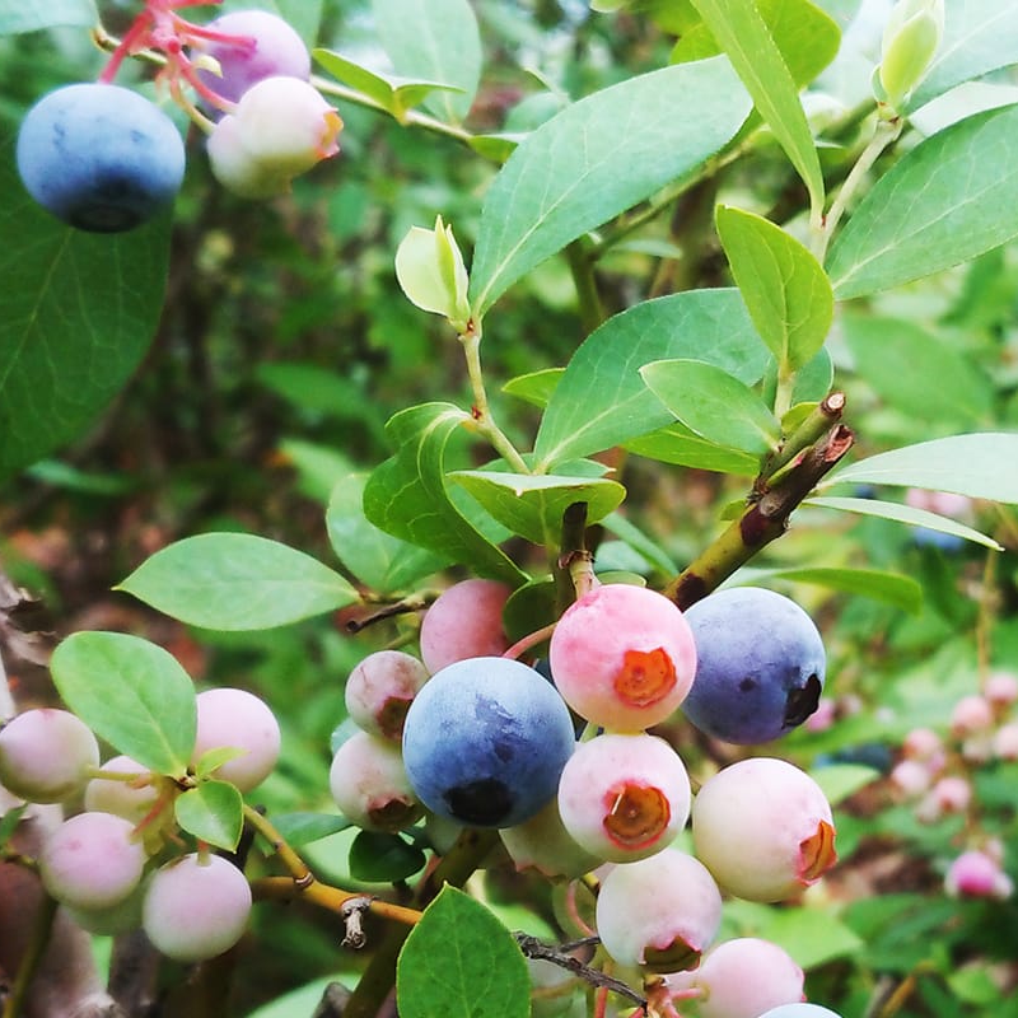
- required jaw opening for the ripe blue blueberry at (486, 743): 1.3 cm
- the ripe blue blueberry at (486, 743) depth estimate: 12.9 cm
